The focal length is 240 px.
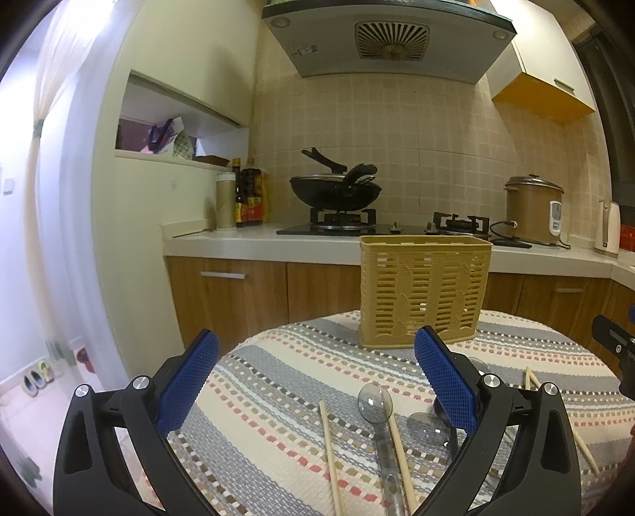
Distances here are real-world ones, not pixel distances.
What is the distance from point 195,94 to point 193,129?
0.376m

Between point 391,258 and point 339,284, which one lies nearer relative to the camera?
point 391,258

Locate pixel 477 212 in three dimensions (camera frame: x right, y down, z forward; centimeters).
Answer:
(74.2, -23.2, 94.3)

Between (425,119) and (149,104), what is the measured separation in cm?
115.1

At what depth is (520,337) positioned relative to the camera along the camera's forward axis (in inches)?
10.82

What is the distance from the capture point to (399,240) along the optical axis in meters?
0.344

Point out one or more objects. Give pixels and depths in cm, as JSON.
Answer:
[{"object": "black wok", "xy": [335, 190], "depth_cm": 68.4}, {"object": "tan slotted utensil basket", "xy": [424, 289], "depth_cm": 28.8}, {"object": "striped cloth", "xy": [286, 381], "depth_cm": 26.0}]

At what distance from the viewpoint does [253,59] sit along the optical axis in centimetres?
94.8

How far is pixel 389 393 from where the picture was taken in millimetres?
229

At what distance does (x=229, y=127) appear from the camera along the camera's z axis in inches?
40.17

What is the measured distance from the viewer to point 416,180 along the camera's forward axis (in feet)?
3.219

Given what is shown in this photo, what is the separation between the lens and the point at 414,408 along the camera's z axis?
0.202 m

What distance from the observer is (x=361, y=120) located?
970 millimetres

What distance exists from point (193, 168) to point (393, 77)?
0.985m

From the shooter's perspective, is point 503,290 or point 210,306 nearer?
point 503,290

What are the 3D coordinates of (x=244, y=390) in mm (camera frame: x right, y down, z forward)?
(-83, 145, 241)

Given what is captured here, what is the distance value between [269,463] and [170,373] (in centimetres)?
15.1

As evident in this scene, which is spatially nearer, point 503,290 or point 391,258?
point 391,258
